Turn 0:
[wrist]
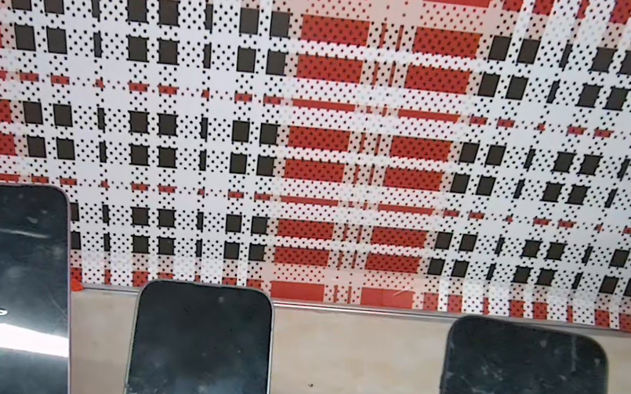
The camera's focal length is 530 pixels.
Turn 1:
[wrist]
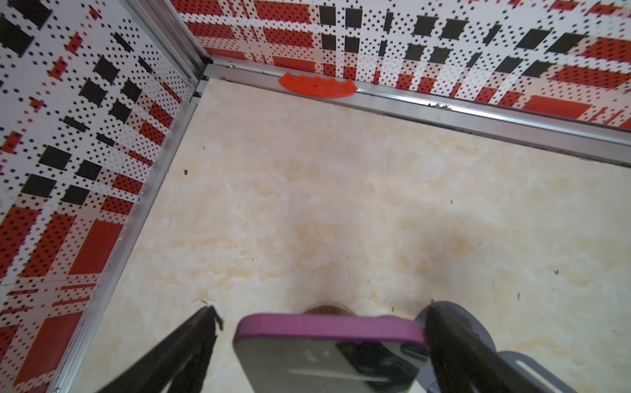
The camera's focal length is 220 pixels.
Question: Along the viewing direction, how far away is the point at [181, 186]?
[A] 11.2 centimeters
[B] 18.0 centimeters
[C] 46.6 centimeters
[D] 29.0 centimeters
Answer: D

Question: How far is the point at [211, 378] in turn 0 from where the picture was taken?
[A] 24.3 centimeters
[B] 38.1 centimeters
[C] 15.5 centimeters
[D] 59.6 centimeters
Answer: A

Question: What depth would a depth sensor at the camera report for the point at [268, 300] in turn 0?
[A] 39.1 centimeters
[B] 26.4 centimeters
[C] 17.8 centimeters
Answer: B

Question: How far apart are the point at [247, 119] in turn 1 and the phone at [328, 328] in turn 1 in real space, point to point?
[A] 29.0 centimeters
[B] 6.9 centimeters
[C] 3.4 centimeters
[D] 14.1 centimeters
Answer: A

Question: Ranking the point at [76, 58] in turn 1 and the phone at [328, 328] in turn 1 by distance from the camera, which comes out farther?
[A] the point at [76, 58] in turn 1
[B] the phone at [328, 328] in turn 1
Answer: A

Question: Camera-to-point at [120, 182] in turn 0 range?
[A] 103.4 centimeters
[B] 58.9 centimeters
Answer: B

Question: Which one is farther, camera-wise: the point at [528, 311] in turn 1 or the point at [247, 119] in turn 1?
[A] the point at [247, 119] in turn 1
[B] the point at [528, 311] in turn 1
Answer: A

